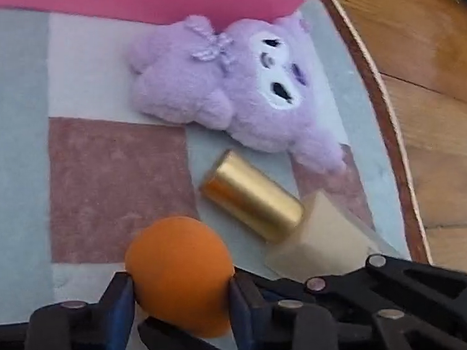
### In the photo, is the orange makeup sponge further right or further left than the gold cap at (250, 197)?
left

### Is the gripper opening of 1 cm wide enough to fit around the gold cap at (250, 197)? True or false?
false

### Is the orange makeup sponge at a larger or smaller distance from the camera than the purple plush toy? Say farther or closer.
closer

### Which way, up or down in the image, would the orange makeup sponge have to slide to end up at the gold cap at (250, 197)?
up

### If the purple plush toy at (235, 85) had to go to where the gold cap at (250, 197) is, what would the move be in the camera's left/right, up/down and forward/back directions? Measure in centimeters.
0.4 cm right; 5.2 cm down; 1.9 cm back

